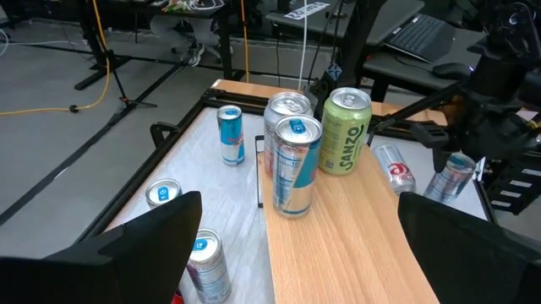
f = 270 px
Operator: To get the green can near (348, 105) closer to the gripper, should someone slide it right or left in the camera image?
Robot: left
Operator: Does the green can near (348, 105) sit sideways between the silver can near (164, 190) and the image's left edge?
Robot: no
